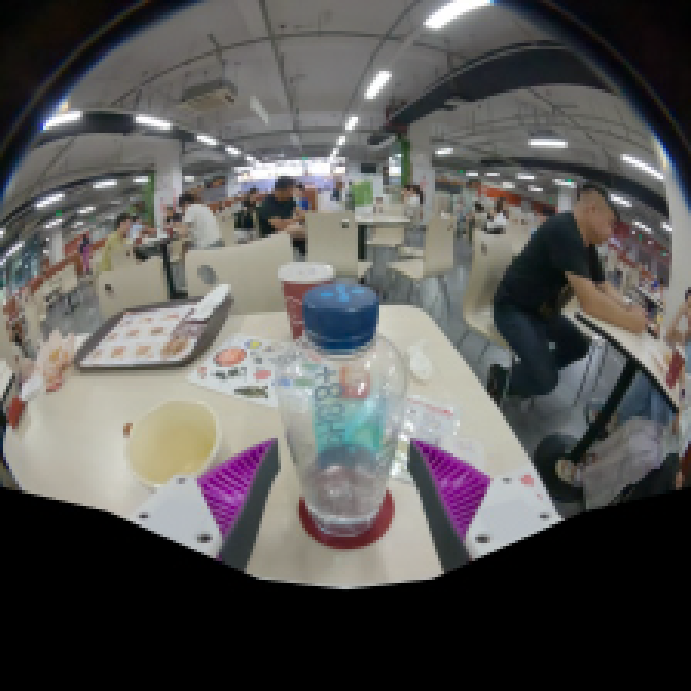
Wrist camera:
Let me know the depth of the spot at (177, 504). (in centimeters) Just the number. -> 6.7
how far away is the spot at (340, 260) from the camera in this shot
(in centimeters) Just the number. -> 171.0
How far into the scene is the spot at (269, 168), counting from the camera, in centimeters? Just the number. -> 636.0
